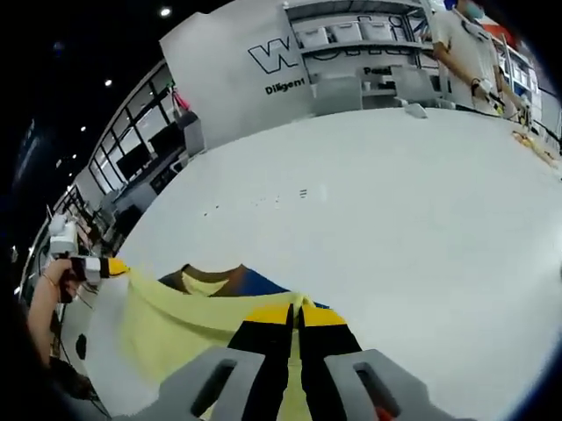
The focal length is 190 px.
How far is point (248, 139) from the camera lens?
79.6cm

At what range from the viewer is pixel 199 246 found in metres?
0.317

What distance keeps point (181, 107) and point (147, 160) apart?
106.4 centimetres

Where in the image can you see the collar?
[207, 278]

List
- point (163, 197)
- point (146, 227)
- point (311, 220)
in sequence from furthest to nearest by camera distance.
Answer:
point (163, 197)
point (146, 227)
point (311, 220)

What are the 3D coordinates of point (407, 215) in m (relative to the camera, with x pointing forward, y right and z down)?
(0.225, 0.164, -0.006)

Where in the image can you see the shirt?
[189, 311]

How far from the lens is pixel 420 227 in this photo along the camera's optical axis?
204 millimetres

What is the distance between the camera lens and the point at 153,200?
1711mm

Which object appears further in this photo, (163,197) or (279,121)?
(279,121)

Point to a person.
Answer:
(470, 53)

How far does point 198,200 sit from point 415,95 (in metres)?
1.999

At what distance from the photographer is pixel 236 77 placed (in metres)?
1.788

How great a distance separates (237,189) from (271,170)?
3.83 inches

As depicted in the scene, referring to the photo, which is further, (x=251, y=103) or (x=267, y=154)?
(x=251, y=103)

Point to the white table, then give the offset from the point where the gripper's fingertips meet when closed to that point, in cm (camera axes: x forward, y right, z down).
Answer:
[421,202], offset (10.4, 18.8, -8.2)

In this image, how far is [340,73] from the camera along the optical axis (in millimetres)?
1685

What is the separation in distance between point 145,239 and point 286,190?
45.6cm

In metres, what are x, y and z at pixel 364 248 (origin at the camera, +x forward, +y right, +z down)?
(0.214, 0.090, 0.035)

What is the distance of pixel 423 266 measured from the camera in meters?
0.167

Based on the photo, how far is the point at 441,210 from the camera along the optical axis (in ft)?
0.682
